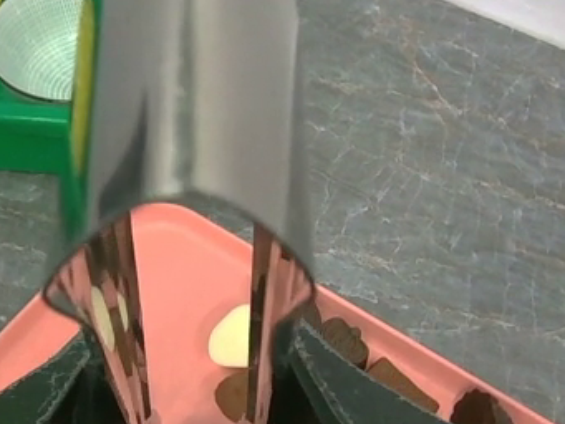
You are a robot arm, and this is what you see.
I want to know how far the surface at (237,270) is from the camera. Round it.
0.34 m.
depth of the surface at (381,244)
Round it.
0.36 m.
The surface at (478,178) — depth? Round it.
0.39 m.
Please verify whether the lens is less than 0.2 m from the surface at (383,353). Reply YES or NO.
NO.
